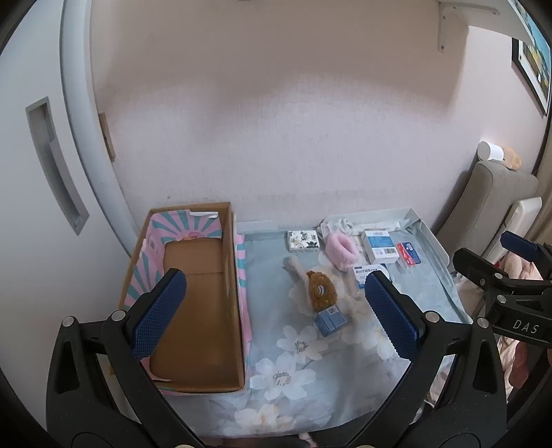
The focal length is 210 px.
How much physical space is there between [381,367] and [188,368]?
31.2 centimetres

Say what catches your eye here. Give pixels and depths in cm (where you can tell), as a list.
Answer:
- open cardboard box (200,299): 35.0 cm
- recessed handle (55,161)

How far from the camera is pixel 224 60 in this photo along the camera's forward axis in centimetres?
23.2

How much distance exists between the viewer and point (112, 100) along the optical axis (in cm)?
22.1

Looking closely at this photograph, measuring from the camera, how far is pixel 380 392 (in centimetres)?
22.7

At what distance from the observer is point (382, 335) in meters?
0.303

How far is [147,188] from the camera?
1.161 ft

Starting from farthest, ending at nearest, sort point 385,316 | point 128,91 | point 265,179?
point 265,179
point 128,91
point 385,316

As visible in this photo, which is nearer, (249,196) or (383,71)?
(383,71)

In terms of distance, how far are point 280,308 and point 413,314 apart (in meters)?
0.313

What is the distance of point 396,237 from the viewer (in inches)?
18.40

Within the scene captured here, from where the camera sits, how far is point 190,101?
10.48 inches

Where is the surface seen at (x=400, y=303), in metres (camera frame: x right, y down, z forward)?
(0.054, 0.034, 0.076)

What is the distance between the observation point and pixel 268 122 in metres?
0.309

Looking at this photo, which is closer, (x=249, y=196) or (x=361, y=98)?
(x=361, y=98)

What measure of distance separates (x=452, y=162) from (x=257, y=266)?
54.7cm

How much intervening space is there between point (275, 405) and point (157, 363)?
0.200 metres

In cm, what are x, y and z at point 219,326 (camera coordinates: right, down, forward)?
(-9.2, 16.9, 31.7)
